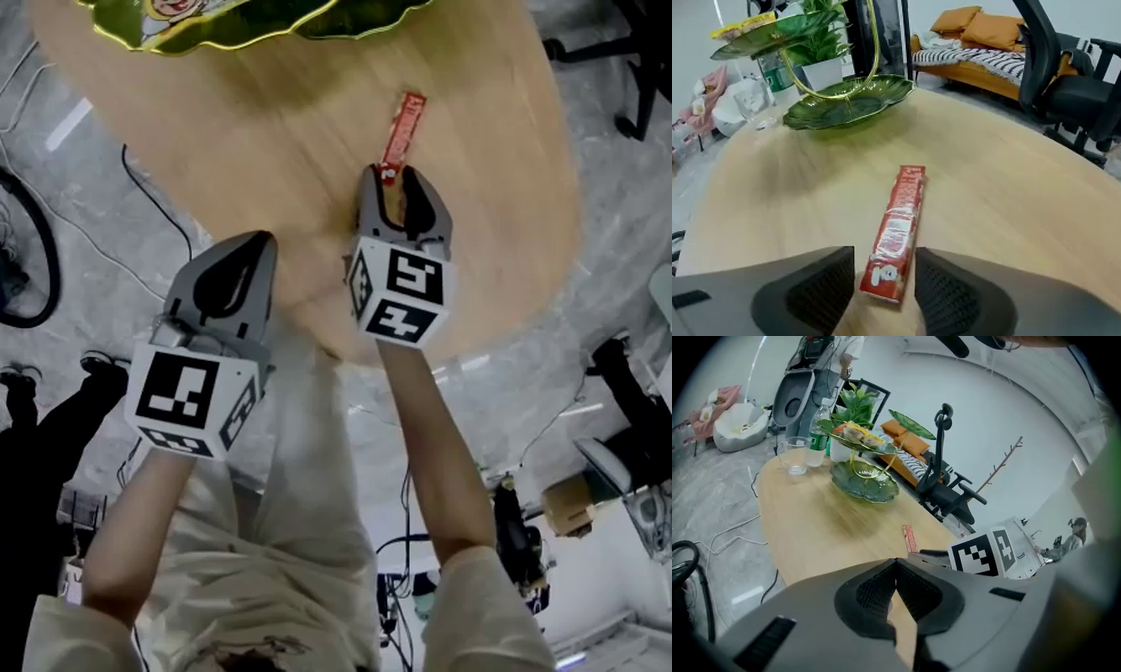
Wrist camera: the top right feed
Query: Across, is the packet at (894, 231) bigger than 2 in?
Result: no
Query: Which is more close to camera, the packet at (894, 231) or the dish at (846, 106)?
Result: the packet
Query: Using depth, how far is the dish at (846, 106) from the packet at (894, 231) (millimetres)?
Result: 284 mm
